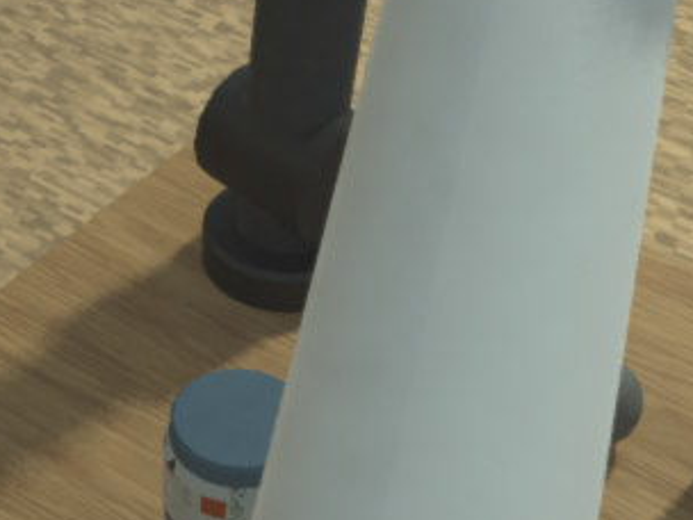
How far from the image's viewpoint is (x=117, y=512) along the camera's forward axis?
2.758 ft

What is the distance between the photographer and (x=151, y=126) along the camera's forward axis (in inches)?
87.86

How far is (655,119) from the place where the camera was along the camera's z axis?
305 mm

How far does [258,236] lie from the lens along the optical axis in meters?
0.969

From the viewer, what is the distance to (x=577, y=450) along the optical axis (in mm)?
258

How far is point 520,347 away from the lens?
0.257 m

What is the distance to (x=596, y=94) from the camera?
28.5 centimetres
